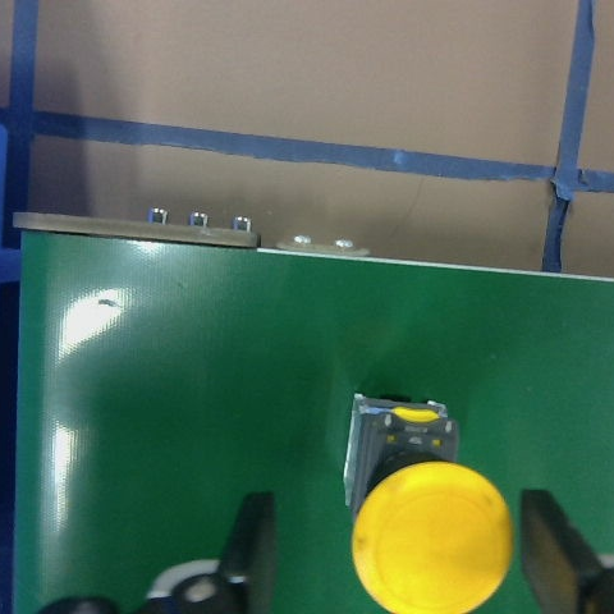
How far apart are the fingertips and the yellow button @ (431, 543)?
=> 0.5 in.
